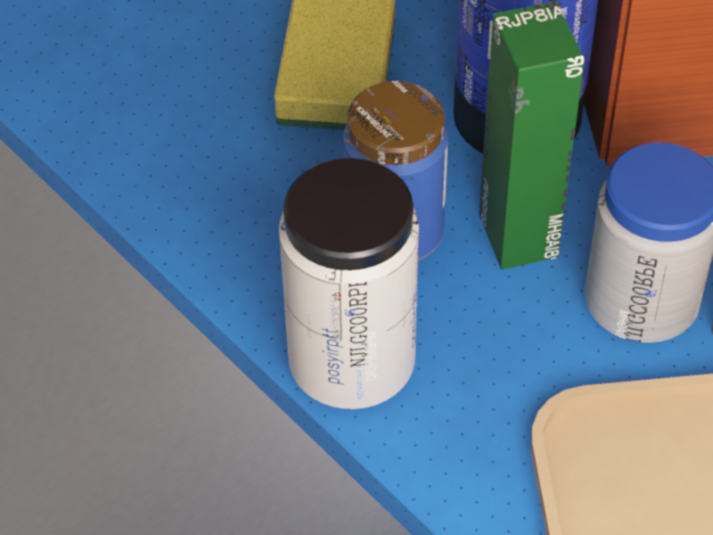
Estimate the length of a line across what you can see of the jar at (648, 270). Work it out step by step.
Physical span ≈ 12.6 cm
Edges: (638, 340), (668, 144)
Span in the image = sqrt((668 - 638)^2 + (340 - 144)^2) = 198 px
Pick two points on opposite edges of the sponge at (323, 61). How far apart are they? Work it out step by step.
Physical span ≈ 7.3 cm
Edges: (282, 58), (388, 66)
Span in the image = sqrt((388 - 282)^2 + (66 - 58)^2) = 106 px
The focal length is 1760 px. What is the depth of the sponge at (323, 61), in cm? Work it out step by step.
Distance = focal length * physical span / span in the image = 1760 * 7.3 / 106 = 121.2 cm
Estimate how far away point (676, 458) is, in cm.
103.3
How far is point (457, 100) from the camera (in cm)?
117.6
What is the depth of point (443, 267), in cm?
112.5
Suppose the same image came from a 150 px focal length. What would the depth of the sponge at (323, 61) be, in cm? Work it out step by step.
Distance = focal length * physical span / span in the image = 150 * 7.3 / 106 = 10.3 cm
